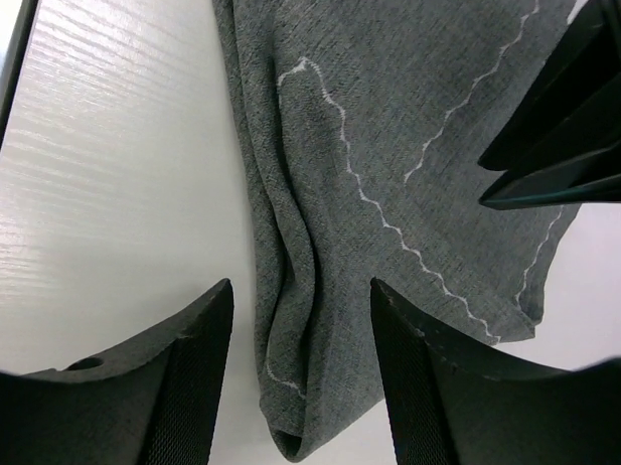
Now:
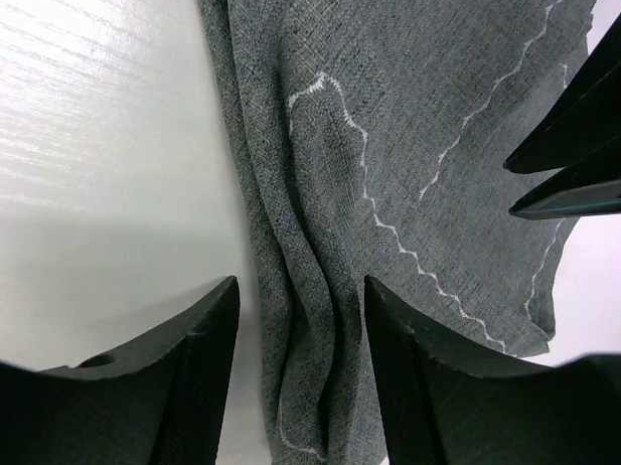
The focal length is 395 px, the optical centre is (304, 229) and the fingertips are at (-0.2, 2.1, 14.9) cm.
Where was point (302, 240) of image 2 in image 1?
[287, 195]
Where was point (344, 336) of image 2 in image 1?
[322, 281]
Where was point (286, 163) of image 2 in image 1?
[278, 133]
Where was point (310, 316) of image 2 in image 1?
[294, 262]
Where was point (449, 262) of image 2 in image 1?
[432, 241]
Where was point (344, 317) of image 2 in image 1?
[322, 263]
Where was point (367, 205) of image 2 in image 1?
[352, 179]
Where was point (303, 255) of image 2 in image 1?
[288, 207]
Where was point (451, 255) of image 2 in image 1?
[434, 235]
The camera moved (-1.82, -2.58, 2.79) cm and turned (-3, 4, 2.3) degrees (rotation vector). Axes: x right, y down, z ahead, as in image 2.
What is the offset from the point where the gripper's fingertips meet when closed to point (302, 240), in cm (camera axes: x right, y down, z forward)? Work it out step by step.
Same point in image 1: (287, 195)
Lens distortion: small
Without the rotation = (287, 195) rotated by (3, -4, -2.3) degrees = (257, 175)
Disparity in y = 175 - 240 = -65 px
Pixels from centre = 175 - 229 = -54 px
Depth = (focal length × move down - pixels from centre × move ahead) / disparity = (395 × (-2.58) - (-54) × 2.79) / (-65) = (-1019.1 - (-150.66)) / (-65) = -868.44 / (-65) = 13.4 cm
Right of the camera = (x - centre x) × depth / focal length = (302 - 304) × 13.4 / 395 = -0.1 cm
Down from the camera = (y - centre y) × depth / focal length = (240 - 229) × 13.4 / 395 = 0.4 cm
Offset = (right, down, depth) - fingertips = (-0.1, 0.4, 13.4) - (-0.2, 2.1, 14.9) = (0.1, -1.7, -1.5) cm
Between the fingers? no
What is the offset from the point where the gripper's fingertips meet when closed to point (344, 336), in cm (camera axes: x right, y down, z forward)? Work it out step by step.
Same point in image 1: (322, 281)
Lens distortion: small
Without the rotation = (322, 281) rotated by (3, -4, -2.3) degrees = (296, 260)
Disparity in y = 260 - 336 = -76 px
Pixels from centre = 260 - 229 = 31 px
Depth = (focal length × move down - pixels from centre × move ahead) / disparity = (395 × (-2.58) - 31 × 2.79) / (-76) = (-1019.1 - 86.49) / (-76) = -1105.59 / (-76) = 14.5 cm
Right of the camera = (x - centre x) × depth / focal length = (344 - 304) × 14.5 / 395 = 1.5 cm
Down from the camera = (y - centre y) × depth / focal length = (336 - 229) × 14.5 / 395 = 3.9 cm
Offset = (right, down, depth) - fingertips = (1.5, 3.9, 14.5) - (-0.2, 2.1, 14.9) = (1.7, 1.8, -0.4) cm
Between the fingers? maybe
